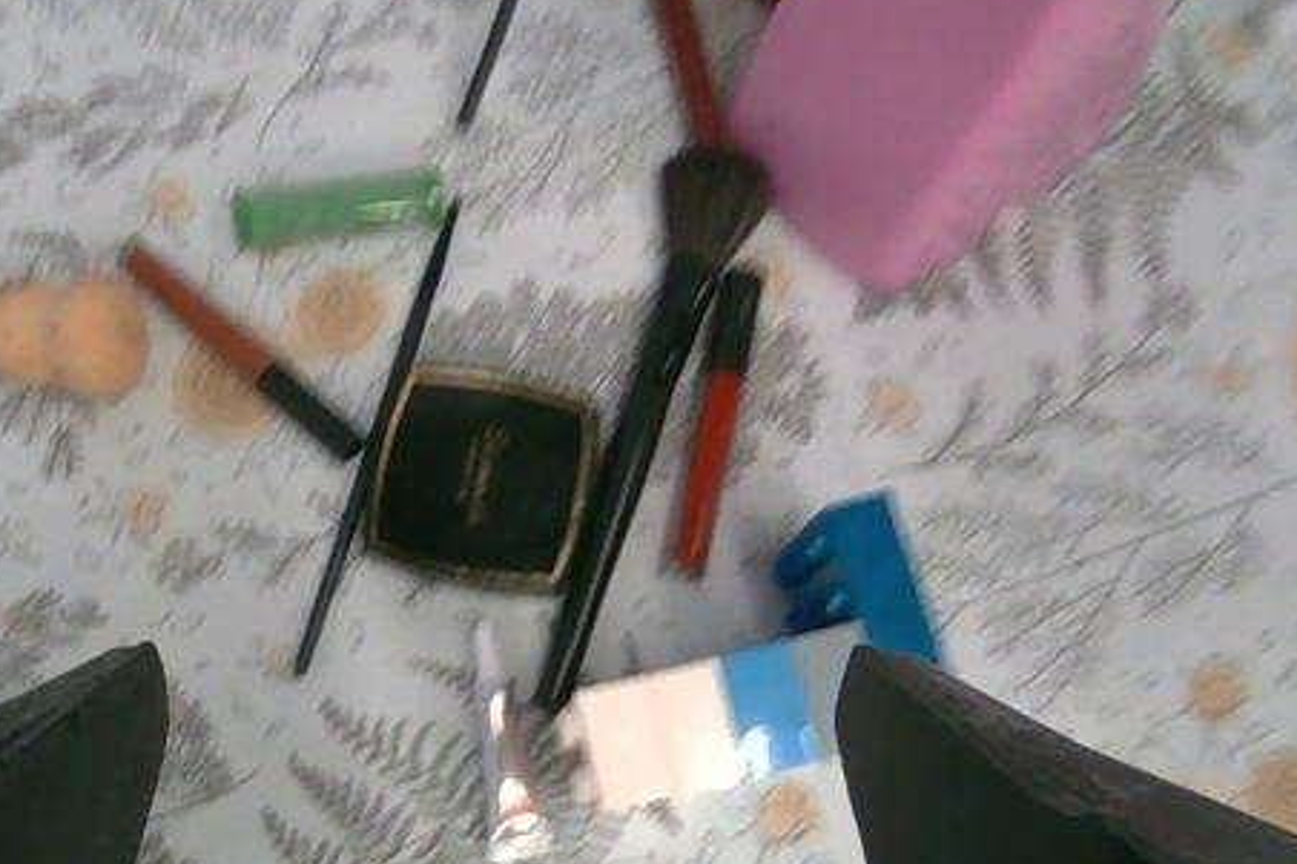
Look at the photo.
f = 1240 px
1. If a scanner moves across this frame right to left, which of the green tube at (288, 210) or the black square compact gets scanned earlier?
The black square compact
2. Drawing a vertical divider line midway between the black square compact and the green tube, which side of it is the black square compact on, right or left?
Right
